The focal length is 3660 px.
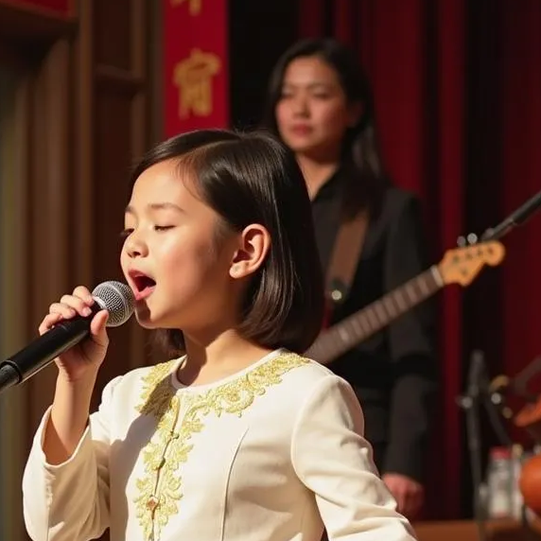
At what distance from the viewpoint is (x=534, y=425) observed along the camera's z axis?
17.8 feet

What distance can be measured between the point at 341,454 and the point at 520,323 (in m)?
6.64

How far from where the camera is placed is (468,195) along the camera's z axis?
10.1 meters

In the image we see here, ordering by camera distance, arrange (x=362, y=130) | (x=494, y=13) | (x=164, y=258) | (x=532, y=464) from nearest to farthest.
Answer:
(x=164, y=258) → (x=532, y=464) → (x=362, y=130) → (x=494, y=13)

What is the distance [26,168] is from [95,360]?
579 cm

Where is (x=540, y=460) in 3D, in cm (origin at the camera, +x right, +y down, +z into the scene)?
(37, 26, 501)

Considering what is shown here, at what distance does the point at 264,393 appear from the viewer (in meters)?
3.40

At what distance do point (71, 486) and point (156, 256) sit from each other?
0.23 m

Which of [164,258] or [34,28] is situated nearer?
[164,258]

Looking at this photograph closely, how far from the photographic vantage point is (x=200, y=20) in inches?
361

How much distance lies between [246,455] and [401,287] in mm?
2336

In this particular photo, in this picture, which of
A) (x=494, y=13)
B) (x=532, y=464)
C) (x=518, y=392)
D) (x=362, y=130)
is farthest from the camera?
(x=494, y=13)

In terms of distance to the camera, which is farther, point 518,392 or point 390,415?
point 518,392

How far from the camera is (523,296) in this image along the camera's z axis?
9.90 metres

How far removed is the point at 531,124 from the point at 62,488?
21.5 feet

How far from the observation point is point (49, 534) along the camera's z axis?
3487mm

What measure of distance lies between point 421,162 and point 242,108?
20.9 inches

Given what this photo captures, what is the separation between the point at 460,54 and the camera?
382 inches

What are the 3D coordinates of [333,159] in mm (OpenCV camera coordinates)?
(102, -180, 5937)

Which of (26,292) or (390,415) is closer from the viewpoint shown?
(390,415)

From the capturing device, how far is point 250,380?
11.3ft

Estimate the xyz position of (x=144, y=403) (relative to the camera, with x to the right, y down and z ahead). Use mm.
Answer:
(-125, 131, 3614)

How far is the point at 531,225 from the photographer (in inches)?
388
